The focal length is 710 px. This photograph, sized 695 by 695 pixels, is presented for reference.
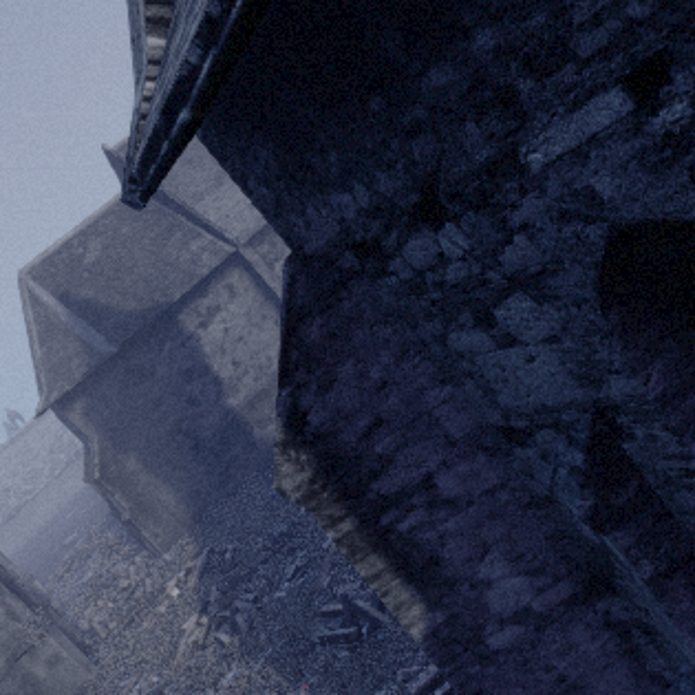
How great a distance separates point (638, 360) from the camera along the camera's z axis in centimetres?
365

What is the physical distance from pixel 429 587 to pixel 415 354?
1.87 m

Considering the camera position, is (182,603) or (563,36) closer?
(563,36)

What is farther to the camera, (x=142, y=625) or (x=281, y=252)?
(x=281, y=252)

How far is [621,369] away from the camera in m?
3.67

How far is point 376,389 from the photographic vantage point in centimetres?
488

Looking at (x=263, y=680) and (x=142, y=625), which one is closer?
(x=263, y=680)

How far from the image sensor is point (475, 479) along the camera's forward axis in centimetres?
506

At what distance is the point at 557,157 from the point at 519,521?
2.91 metres

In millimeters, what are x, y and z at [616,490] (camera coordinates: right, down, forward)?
(1480, 820, 4081)

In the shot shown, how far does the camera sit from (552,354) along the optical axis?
3.93 m

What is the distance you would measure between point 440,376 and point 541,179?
1858 mm

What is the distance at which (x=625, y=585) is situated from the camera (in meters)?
5.05

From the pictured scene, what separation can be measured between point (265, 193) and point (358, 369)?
52.5 inches

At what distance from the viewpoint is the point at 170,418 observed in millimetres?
24957

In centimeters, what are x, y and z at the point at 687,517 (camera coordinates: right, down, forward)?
(187, 97, 410)

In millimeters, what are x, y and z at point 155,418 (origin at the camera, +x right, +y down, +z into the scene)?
(-7073, 2633, 25002)

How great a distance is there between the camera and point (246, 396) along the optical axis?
1038 inches

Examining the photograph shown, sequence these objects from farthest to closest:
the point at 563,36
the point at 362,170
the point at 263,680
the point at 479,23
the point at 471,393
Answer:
the point at 263,680, the point at 471,393, the point at 362,170, the point at 479,23, the point at 563,36

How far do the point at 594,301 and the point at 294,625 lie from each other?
40.0 ft

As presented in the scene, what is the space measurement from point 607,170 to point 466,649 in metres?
3.93

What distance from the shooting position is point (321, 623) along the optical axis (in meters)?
13.5

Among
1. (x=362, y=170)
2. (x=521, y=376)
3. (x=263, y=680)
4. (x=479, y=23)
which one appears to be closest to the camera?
(x=479, y=23)
